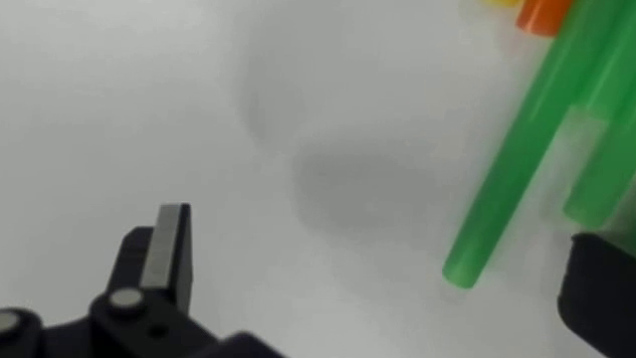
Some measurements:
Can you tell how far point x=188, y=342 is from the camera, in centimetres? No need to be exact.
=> 10 centimetres.
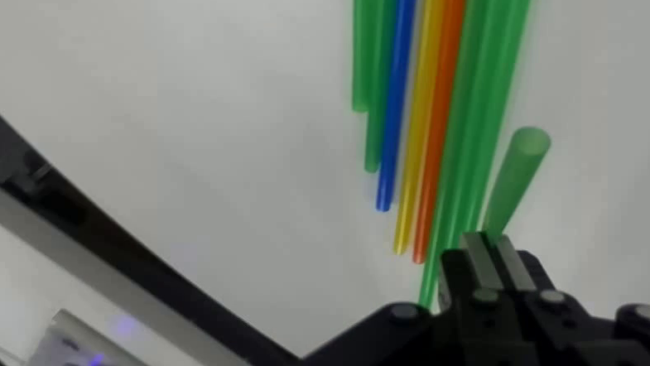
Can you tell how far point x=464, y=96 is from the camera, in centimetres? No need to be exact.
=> 24 centimetres.
